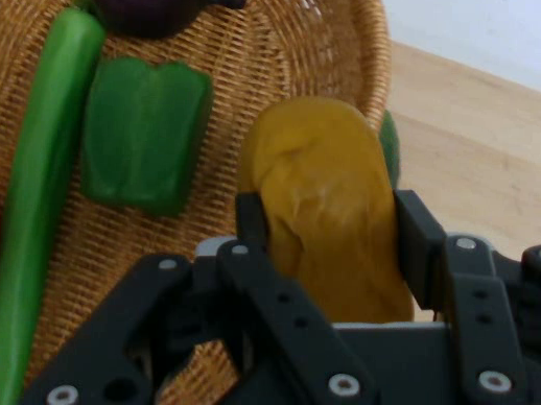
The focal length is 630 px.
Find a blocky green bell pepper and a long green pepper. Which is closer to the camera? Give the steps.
Blocky green bell pepper: pixel (146, 112), depth ≈ 31.5 cm
Long green pepper: pixel (47, 149), depth ≈ 35.2 cm
Comparison: 31.5 < 35.2
Closer: blocky green bell pepper
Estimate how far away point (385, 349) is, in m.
0.112
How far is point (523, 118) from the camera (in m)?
0.386
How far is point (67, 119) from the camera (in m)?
0.361
